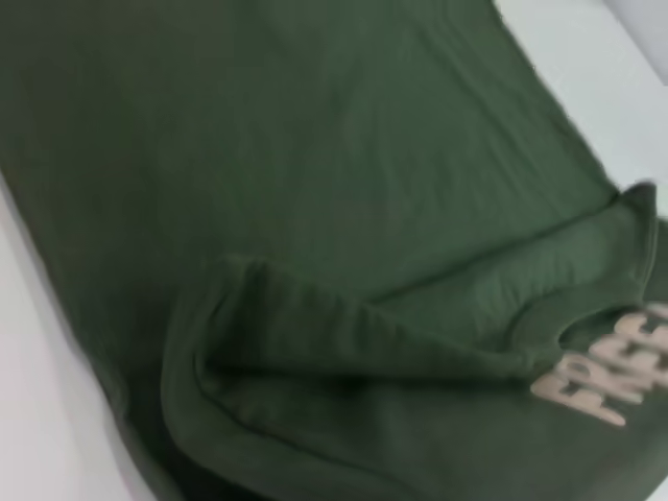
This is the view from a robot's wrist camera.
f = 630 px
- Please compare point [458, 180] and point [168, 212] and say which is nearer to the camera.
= point [168, 212]
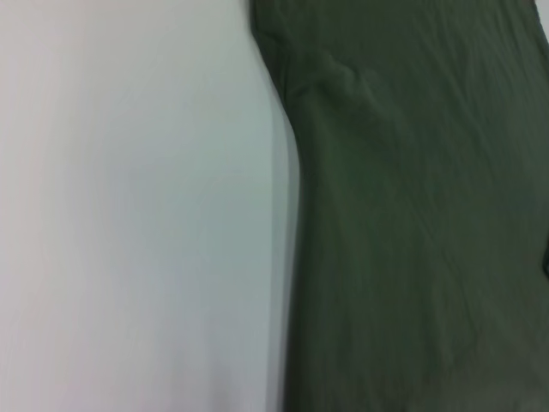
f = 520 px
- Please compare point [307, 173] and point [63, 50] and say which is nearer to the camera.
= point [63, 50]
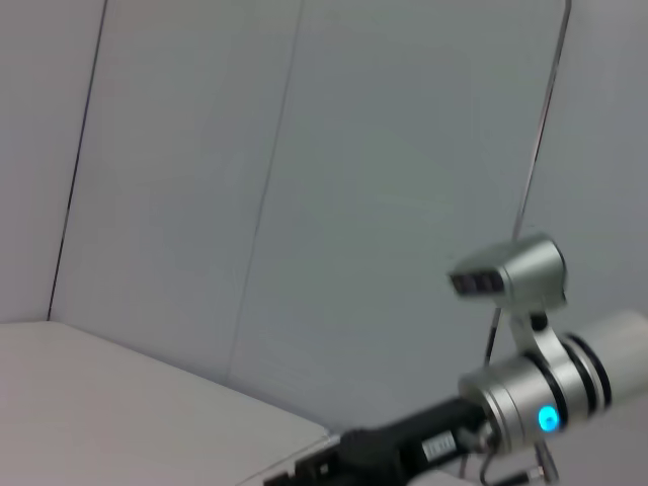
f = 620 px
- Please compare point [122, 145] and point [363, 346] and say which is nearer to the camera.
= point [363, 346]
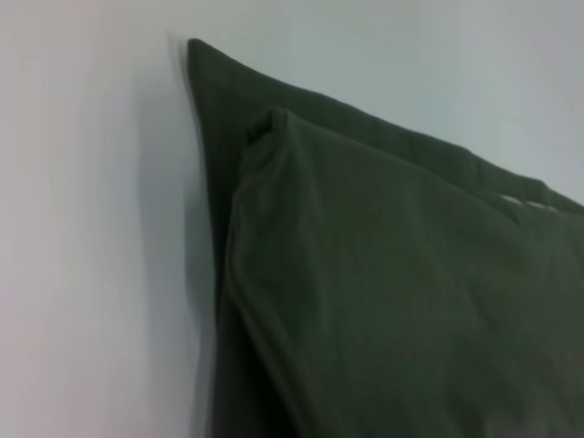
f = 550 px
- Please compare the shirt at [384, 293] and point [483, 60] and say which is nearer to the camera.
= shirt at [384, 293]
